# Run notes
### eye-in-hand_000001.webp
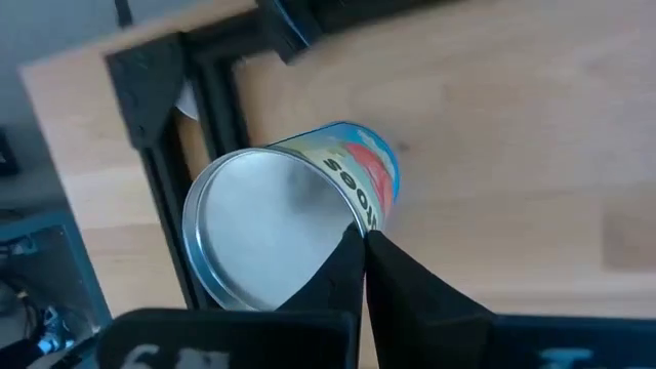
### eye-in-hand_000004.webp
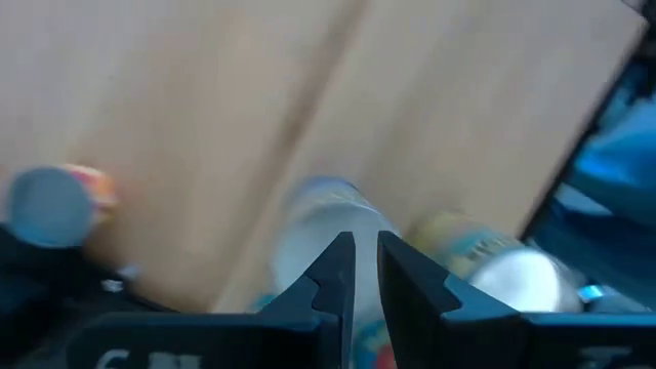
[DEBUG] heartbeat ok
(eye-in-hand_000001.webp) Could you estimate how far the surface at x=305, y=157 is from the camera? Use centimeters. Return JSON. {"estimate_cm": 10.6}
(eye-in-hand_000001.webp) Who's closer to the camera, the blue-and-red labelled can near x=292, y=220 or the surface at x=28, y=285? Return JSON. {"estimate": "blue-and-red labelled can near x=292, y=220"}
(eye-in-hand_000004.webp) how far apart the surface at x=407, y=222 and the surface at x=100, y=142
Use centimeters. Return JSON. {"estimate_cm": 26.4}
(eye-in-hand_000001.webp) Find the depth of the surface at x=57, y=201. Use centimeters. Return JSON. {"estimate_cm": 157.9}
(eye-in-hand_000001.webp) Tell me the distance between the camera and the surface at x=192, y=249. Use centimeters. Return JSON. {"estimate_cm": 12.8}
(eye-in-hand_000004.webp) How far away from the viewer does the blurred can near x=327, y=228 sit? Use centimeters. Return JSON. {"estimate_cm": 16.2}
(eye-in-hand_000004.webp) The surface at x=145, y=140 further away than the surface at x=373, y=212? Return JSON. {"estimate": true}
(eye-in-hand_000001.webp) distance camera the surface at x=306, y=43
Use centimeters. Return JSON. {"estimate_cm": 16.5}
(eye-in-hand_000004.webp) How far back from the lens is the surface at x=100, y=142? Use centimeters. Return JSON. {"estimate_cm": 27.8}
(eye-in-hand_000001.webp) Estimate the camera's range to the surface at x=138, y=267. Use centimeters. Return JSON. {"estimate_cm": 28.2}
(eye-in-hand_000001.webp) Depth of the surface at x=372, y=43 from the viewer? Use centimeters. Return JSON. {"estimate_cm": 17.7}
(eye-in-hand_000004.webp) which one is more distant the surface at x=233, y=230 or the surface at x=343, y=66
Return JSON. {"estimate": "surface at x=233, y=230"}
